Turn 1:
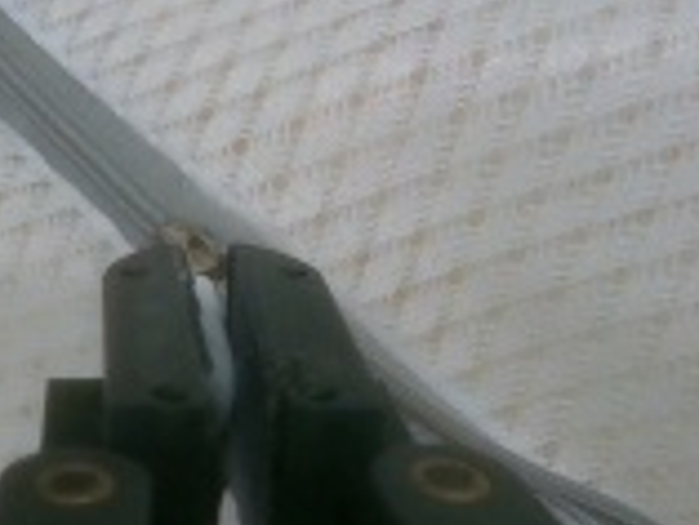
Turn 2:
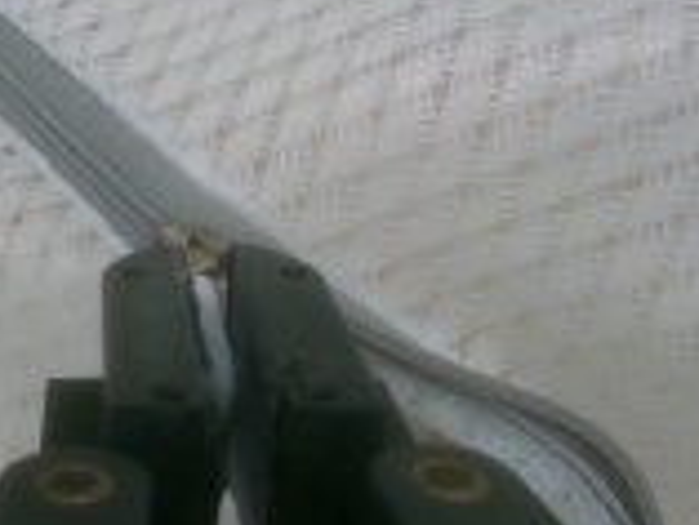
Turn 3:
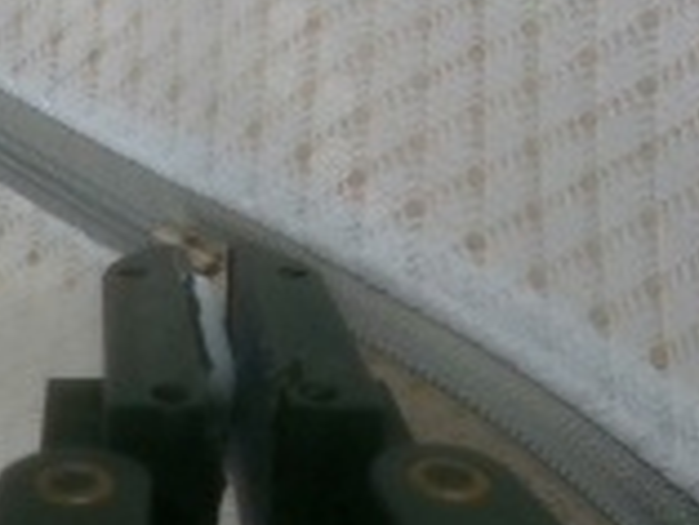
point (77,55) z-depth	158 millimeters.
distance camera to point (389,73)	140 millimeters.
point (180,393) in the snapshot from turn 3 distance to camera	81 millimeters.
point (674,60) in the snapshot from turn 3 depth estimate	125 millimeters.
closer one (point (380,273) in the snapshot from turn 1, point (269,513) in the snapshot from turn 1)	Point (269,513) in the snapshot from turn 1.
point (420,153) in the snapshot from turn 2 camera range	152 millimeters.
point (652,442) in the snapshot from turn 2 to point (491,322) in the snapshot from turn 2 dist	26 millimeters.
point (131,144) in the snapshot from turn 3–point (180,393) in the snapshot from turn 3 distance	82 millimeters.
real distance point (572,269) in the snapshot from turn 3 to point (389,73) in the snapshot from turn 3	36 millimeters.
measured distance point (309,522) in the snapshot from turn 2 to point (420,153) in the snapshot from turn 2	84 millimeters.
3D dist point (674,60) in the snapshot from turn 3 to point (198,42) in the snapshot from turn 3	67 millimeters.
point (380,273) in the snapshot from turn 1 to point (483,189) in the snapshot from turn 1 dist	19 millimeters.
